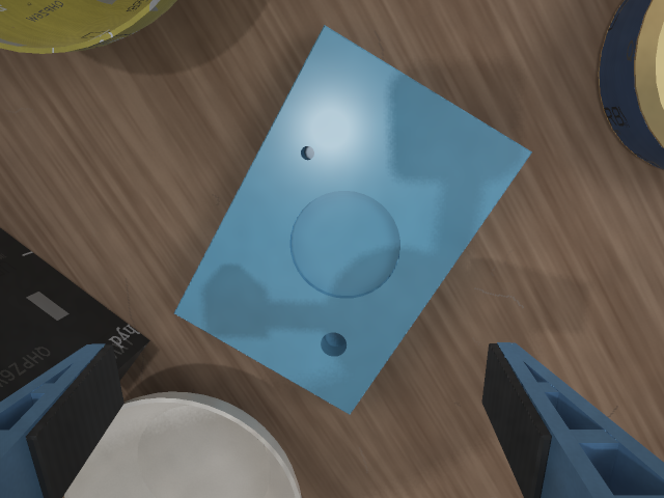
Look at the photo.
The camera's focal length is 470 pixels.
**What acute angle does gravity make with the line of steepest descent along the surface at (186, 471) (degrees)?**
90

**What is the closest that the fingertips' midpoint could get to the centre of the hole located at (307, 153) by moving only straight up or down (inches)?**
2.1

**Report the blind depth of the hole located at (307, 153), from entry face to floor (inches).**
0.3

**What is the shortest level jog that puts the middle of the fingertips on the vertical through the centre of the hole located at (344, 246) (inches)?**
0.6

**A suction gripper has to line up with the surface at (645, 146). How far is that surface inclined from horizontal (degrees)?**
90

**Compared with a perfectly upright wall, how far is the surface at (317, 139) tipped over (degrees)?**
90

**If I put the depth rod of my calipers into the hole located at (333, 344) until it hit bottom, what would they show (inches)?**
0.4

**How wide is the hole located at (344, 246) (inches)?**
1.8

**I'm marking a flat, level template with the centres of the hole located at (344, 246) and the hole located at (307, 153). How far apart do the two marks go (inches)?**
1.6

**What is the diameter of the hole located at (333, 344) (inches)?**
0.4

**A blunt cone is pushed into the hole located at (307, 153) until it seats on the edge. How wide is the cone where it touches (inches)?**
0.2

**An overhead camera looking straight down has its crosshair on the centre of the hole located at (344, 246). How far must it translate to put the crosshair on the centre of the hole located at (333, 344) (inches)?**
1.7

